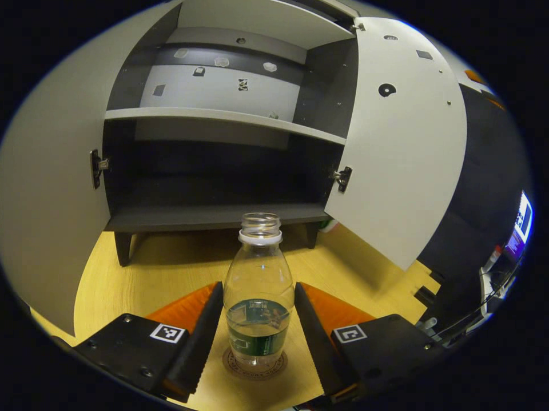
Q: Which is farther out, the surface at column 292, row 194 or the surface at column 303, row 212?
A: surface at column 292, row 194
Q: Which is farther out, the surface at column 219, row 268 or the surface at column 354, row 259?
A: surface at column 354, row 259
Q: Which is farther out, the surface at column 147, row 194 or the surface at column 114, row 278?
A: surface at column 147, row 194
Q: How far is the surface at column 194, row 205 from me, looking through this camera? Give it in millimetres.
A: 354
